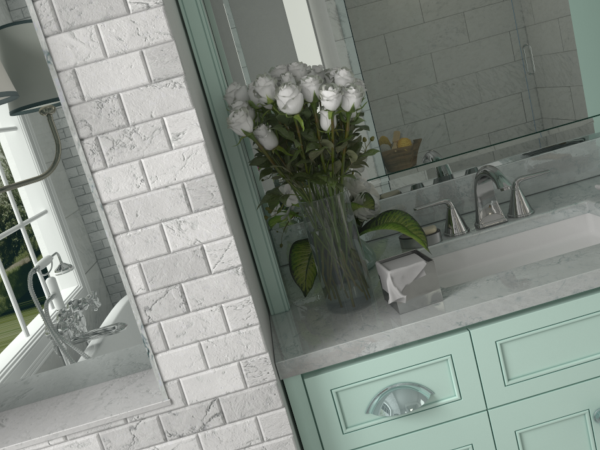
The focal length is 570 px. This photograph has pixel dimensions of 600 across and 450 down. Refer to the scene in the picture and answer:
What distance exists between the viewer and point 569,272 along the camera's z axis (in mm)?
1367

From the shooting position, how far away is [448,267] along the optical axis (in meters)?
1.84

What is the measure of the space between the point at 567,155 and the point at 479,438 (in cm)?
110

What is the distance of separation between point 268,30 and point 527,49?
0.88 m

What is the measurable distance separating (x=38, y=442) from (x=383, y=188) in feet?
4.20

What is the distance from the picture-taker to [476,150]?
6.54 ft

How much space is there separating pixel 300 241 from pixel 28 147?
2.58ft

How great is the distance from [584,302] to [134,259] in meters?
1.03

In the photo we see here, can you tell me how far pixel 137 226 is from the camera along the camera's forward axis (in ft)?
3.78

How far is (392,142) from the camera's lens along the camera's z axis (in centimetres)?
197

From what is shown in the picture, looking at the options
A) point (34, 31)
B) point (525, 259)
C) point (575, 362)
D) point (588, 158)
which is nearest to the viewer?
point (34, 31)

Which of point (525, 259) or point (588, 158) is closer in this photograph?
point (525, 259)

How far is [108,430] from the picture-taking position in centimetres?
124

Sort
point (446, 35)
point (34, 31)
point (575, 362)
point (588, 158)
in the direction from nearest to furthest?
point (34, 31) < point (575, 362) < point (446, 35) < point (588, 158)

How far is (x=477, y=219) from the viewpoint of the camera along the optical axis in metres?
1.85

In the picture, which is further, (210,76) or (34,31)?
(210,76)

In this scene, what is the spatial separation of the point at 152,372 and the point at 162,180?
1.69 ft

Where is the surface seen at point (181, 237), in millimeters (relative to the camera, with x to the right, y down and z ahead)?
(-241, 26, 1166)

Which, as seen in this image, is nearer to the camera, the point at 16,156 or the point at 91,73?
the point at 91,73

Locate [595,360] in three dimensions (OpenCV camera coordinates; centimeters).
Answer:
(71, 33, 140)

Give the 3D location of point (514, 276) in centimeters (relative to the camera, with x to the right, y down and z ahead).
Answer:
(53, 13, 143)

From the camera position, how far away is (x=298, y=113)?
1.28m

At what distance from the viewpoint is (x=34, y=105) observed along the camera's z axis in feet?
4.12
